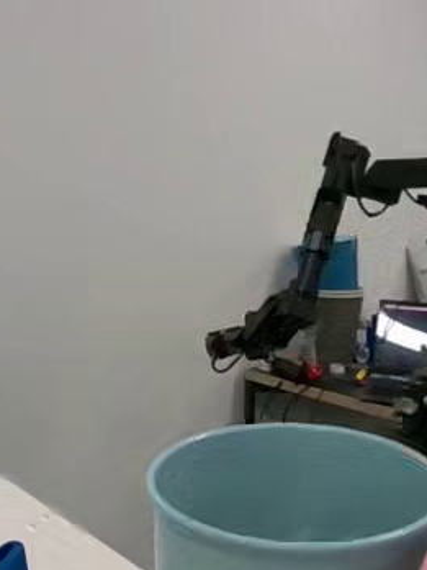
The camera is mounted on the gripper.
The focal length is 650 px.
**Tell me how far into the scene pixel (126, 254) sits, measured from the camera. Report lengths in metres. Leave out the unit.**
1.66

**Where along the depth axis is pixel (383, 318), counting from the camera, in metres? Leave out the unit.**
1.87

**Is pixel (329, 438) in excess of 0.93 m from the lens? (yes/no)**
no

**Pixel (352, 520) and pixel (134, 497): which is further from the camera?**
pixel (134, 497)

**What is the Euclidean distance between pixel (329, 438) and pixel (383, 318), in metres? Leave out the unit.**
1.51

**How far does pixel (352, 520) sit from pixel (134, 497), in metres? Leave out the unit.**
1.45

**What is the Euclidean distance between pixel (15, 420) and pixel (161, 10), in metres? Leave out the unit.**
1.05

